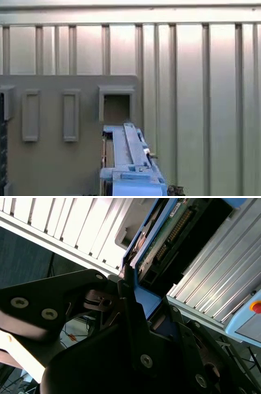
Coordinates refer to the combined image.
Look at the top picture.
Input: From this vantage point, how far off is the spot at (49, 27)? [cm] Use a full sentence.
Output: From the lens, the spot at (49, 27) is about 42.6 centimetres away.
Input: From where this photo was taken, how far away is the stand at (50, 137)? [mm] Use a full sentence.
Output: The z-distance from the camera to the stand at (50, 137) is 430 millimetres.
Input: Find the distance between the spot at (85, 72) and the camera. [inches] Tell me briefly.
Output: The spot at (85, 72) sits 17.1 inches from the camera.
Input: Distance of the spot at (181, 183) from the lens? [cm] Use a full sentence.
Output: Along the camera's viewing axis, the spot at (181, 183) is 45.7 centimetres out.
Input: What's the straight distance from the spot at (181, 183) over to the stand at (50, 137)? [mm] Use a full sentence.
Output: In the real scene, the spot at (181, 183) and the stand at (50, 137) are separated by 164 millimetres, point to point.
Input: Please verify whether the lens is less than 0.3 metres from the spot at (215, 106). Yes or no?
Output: No.
